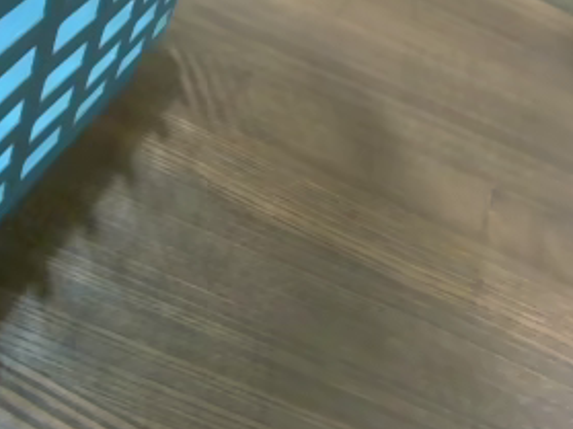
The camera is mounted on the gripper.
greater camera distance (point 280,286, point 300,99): point 300,99
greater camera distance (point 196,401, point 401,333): point 401,333
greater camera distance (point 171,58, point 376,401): point 171,58
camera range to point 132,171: 334 millimetres
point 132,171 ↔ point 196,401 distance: 121 millimetres
